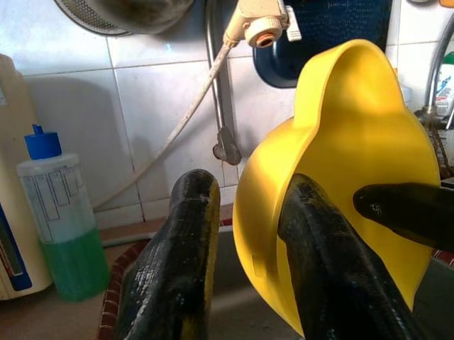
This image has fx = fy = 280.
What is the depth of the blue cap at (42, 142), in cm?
30.5
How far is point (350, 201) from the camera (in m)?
0.178
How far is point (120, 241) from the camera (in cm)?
46.2
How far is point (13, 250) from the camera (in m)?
0.312
